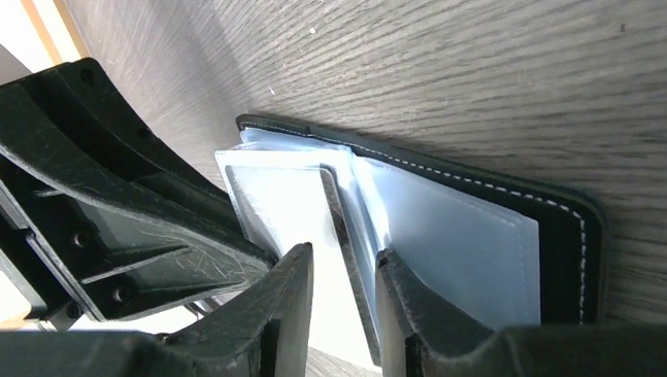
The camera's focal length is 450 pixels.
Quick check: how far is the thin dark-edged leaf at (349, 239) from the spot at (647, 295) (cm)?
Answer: Somewhere around 8.7 cm.
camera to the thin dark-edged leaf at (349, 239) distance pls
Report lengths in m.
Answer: Depth: 0.147 m.
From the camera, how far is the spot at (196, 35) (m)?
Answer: The camera is 0.216 m from the spot at (196, 35).
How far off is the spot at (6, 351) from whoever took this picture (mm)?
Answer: About 34 mm from the camera.
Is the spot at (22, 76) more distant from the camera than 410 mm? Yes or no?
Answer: No
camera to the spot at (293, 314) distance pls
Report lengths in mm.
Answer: Depth: 97 mm.
